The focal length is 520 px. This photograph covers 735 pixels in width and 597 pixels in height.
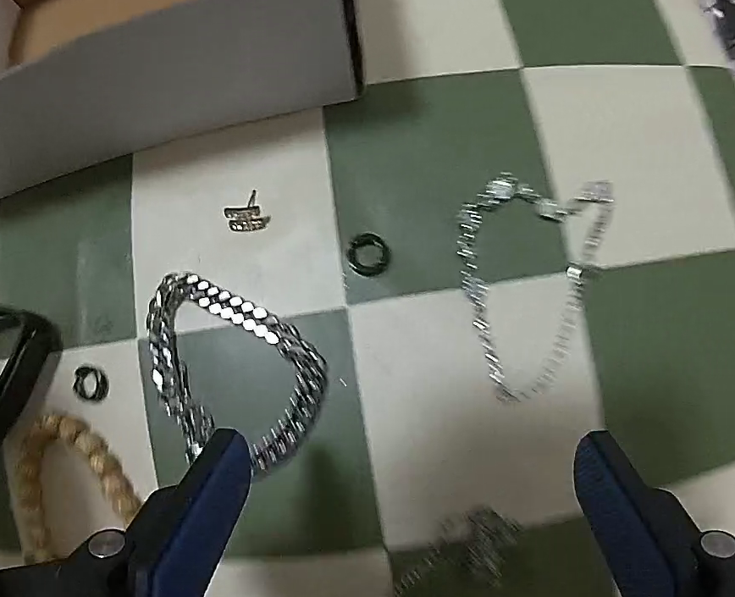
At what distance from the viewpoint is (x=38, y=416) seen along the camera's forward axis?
16.9cm

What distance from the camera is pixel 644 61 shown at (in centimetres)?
17.4

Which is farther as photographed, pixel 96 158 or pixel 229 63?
pixel 96 158

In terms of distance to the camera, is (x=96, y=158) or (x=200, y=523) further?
(x=96, y=158)

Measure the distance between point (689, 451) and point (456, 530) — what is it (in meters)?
0.086

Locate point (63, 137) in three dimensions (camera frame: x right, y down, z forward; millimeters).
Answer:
(-110, -57, 158)

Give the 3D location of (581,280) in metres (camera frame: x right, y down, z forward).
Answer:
(0.071, -0.006, 0.163)

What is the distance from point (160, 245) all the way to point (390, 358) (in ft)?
0.296

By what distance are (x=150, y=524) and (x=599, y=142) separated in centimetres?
17.9

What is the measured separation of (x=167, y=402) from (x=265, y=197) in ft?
0.254

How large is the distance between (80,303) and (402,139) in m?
0.132

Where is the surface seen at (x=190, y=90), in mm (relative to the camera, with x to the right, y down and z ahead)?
(-58, -66, 152)

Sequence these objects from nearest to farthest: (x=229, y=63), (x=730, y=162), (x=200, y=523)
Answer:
(x=200, y=523) → (x=229, y=63) → (x=730, y=162)

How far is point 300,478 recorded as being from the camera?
0.160 metres

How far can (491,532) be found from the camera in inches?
6.00

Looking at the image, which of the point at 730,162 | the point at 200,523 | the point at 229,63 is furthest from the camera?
the point at 730,162

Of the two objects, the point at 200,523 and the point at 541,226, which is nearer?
the point at 200,523

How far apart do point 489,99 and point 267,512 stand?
162 mm

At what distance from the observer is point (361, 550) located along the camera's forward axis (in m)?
0.155

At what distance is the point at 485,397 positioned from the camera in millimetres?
159

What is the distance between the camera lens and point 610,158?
0.169 m

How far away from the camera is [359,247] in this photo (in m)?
0.170

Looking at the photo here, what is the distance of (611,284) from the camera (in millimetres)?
162
